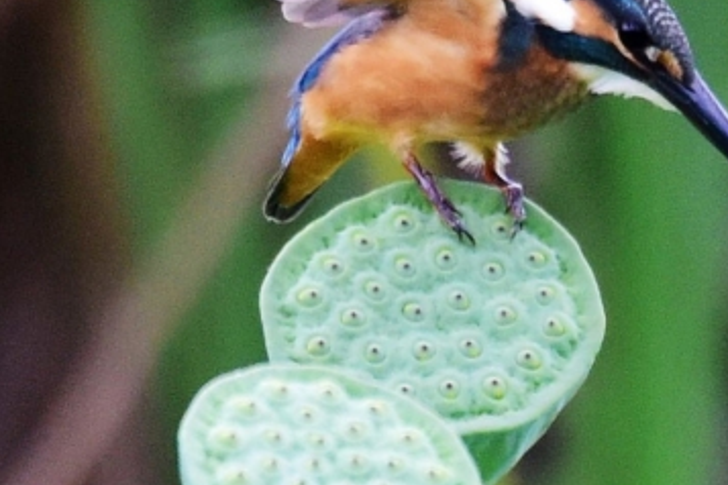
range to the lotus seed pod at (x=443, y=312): 80.3 centimeters.
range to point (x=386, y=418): 75.6 centimeters.
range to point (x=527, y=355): 78.9 centimeters.
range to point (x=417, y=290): 81.0 centimeters.
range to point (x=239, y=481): 74.0 centimeters.
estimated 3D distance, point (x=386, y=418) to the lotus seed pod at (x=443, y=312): 5.3 centimeters.
